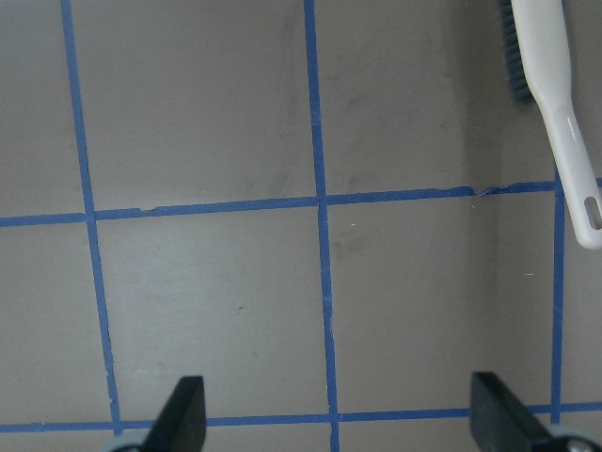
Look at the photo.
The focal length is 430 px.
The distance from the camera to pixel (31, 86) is 44.8cm.
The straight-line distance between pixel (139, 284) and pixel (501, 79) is 42.9cm.
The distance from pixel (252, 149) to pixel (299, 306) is 17.3cm.
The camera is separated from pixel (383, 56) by 42.8cm.
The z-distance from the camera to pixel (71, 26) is 43.7cm.
